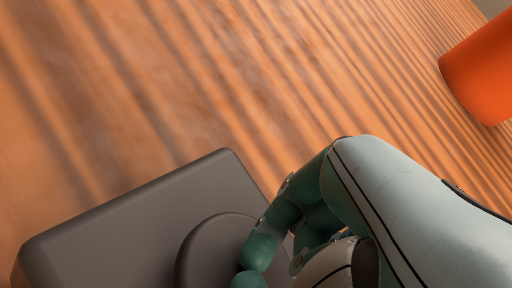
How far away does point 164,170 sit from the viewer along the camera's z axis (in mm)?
295

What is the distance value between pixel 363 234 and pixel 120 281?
130 millimetres

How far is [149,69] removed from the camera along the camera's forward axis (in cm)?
34.1

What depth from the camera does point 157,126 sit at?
31.3 centimetres

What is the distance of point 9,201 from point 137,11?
9.15 inches

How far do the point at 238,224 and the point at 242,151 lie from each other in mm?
164

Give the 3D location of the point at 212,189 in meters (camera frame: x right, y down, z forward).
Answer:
(-0.029, 0.030, 0.233)

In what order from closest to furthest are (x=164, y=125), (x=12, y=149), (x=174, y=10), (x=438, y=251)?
(x=438, y=251)
(x=12, y=149)
(x=164, y=125)
(x=174, y=10)

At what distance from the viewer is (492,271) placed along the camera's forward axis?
0.219ft

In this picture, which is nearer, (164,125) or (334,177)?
(334,177)

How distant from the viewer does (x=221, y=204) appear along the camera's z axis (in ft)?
0.757

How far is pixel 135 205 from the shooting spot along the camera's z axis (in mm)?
198

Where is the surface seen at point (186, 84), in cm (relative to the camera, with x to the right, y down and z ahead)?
(-7.1, -6.0, 35.9)

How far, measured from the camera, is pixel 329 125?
46.8 centimetres

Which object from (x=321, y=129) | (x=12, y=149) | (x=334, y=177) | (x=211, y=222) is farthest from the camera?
(x=321, y=129)

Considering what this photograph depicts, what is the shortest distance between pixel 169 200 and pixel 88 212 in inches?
1.75

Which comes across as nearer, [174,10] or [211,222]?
[211,222]

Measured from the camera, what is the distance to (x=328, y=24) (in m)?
0.626

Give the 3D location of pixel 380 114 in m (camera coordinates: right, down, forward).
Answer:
(0.199, -0.047, 0.566)

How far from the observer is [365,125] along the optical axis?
521 millimetres

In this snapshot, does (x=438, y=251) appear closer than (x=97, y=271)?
Yes

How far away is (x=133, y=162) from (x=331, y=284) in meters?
0.224

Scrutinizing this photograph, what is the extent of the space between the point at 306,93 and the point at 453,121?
1.413 feet
